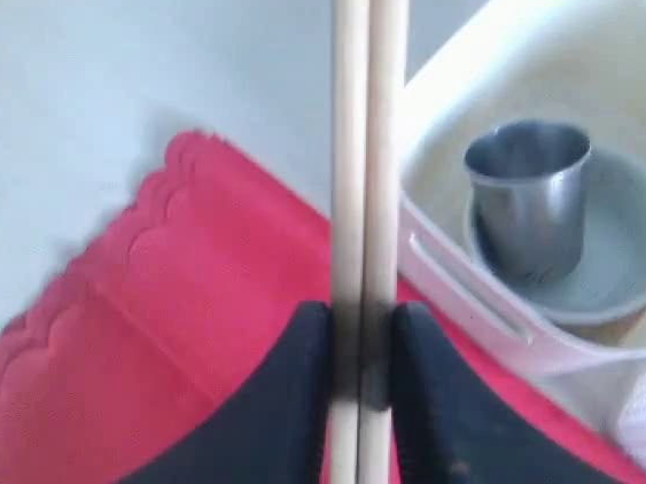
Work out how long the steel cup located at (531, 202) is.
10.5 cm
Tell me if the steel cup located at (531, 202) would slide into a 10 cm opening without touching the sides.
yes
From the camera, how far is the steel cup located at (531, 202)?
33.3 cm
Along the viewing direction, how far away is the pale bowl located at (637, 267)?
36.7 cm
